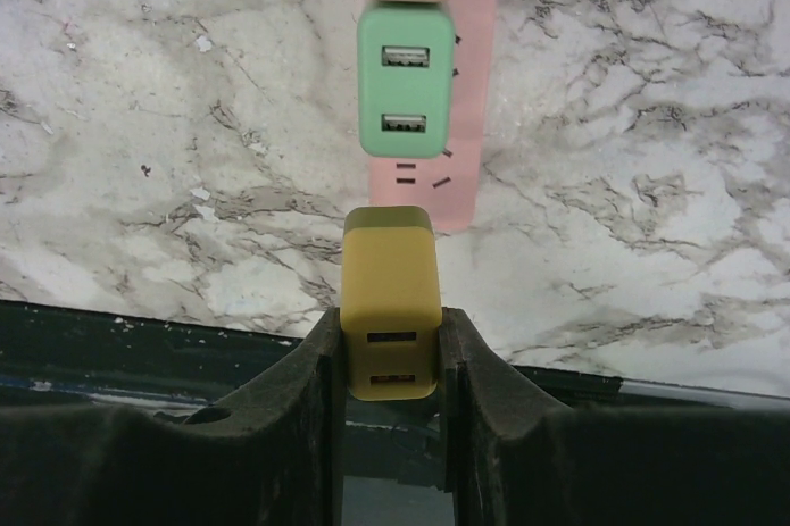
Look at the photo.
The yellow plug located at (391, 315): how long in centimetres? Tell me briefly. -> close to 5.5 centimeters
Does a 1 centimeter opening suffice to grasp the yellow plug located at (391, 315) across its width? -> No
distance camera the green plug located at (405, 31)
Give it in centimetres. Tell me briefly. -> Around 12.5 centimeters.
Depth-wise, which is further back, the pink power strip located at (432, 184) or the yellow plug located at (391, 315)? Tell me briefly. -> The pink power strip lies farther out.
